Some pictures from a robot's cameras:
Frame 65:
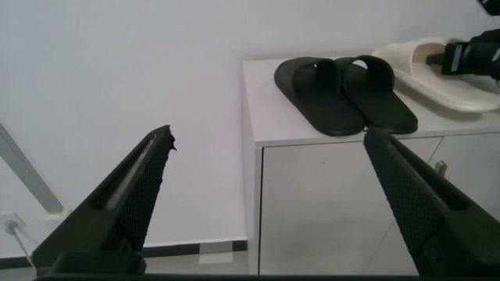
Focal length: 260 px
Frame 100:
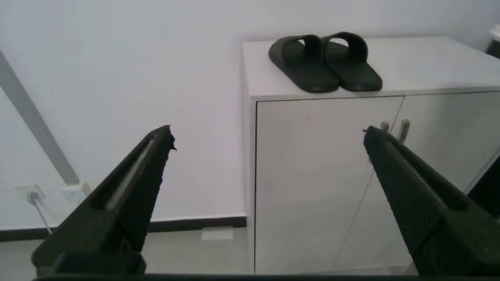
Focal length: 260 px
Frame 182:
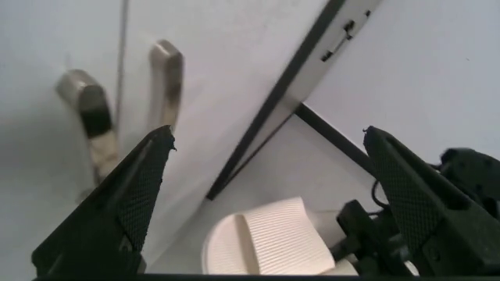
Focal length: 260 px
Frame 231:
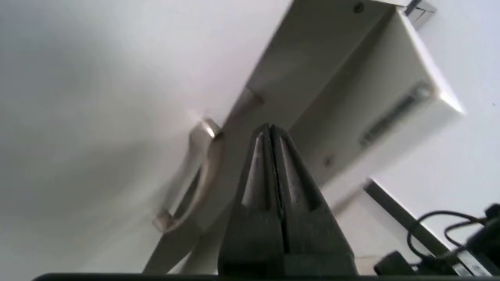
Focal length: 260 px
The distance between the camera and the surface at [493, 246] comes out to 0.24 meters.
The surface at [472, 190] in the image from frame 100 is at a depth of 0.64 meters.
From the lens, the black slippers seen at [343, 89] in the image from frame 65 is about 0.41 meters away.
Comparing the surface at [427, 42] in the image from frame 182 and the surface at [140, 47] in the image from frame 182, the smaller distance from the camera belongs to the surface at [140, 47] in the image from frame 182.
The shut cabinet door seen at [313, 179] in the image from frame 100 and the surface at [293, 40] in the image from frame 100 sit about 0.30 meters from each other.
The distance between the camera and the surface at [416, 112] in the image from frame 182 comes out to 1.24 meters.
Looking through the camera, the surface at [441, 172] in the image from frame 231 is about 1.14 meters away.
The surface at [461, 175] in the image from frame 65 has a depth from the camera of 0.43 meters.
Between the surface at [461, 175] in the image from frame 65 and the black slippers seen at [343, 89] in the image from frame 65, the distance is 0.26 meters.
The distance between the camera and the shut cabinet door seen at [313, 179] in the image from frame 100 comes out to 0.56 meters.
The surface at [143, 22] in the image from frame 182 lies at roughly 0.13 meters from the camera.
